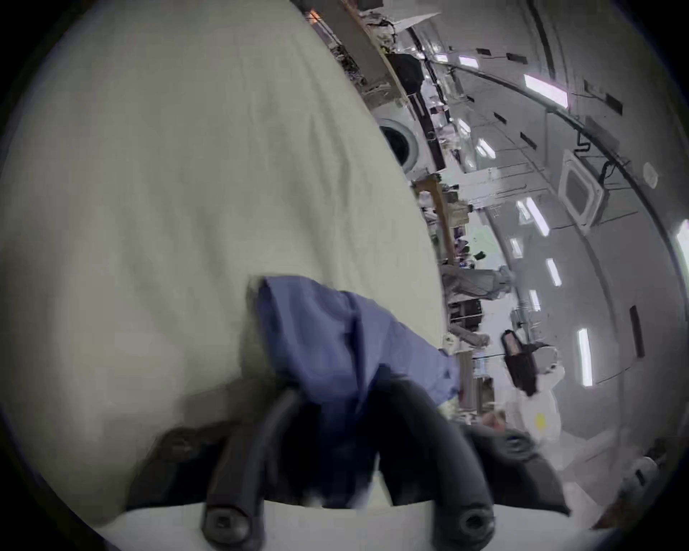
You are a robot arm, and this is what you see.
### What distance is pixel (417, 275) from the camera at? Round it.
53 centimeters

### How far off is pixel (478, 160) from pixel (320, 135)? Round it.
822 centimeters

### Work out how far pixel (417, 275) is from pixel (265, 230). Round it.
48 centimeters

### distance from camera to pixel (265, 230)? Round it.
11 centimeters

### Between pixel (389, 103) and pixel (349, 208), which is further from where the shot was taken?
pixel (389, 103)

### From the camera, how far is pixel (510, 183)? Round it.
477 centimeters

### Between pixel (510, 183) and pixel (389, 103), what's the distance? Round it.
681 centimeters

